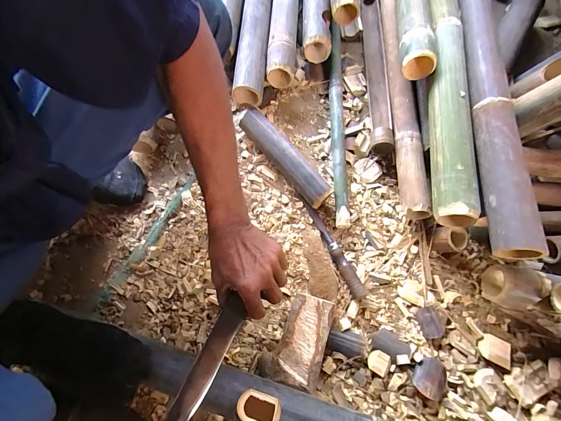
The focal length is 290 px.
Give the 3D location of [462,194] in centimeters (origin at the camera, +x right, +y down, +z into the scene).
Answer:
(28.1, -2.5, 45.4)

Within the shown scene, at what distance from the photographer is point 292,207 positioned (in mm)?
602

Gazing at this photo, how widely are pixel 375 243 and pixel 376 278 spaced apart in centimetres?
7.1

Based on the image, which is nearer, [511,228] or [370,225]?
[511,228]

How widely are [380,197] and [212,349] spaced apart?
0.430 meters

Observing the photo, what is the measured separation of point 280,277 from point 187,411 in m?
0.197

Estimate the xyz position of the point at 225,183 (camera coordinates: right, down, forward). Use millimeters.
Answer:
(-69, -34, 370)

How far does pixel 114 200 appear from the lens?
571 mm

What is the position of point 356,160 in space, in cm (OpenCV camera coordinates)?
(16.4, -10.9, 63.5)

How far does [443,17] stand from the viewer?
1.804 feet

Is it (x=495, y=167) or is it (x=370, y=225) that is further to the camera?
(x=370, y=225)

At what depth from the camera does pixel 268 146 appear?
597 millimetres

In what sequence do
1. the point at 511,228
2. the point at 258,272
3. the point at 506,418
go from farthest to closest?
the point at 506,418, the point at 511,228, the point at 258,272

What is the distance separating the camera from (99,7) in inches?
8.24

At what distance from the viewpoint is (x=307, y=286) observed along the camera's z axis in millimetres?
550

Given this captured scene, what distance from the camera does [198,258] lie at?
55.6 centimetres

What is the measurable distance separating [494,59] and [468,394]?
594 mm

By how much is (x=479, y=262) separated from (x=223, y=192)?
0.518 metres

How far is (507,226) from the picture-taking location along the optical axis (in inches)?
16.76

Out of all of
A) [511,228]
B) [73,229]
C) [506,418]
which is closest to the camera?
[511,228]

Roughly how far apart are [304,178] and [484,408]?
0.491m

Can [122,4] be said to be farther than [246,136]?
No

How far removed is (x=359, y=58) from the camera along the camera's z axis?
29.30 inches
